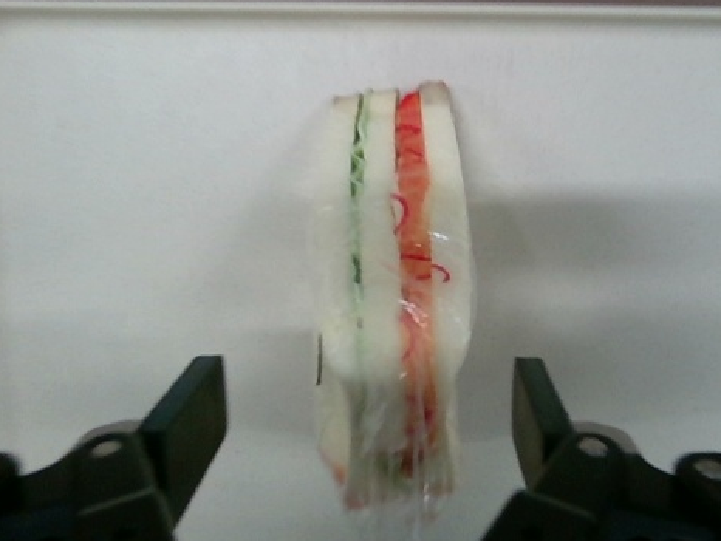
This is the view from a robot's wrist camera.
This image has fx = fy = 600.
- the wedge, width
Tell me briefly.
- It measures about 5 cm.
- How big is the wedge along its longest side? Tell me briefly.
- That's around 15 cm.
